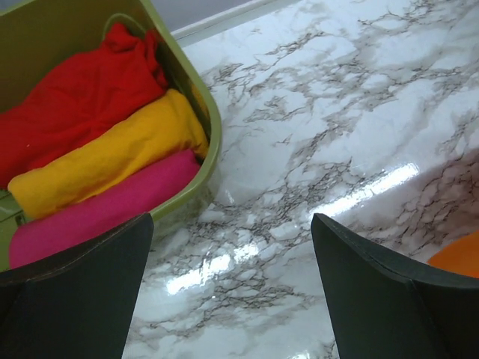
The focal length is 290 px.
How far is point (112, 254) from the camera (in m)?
0.106
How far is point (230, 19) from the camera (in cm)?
49.0
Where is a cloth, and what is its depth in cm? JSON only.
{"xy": [43, 237], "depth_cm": 32.5}
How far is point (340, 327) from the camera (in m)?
0.107
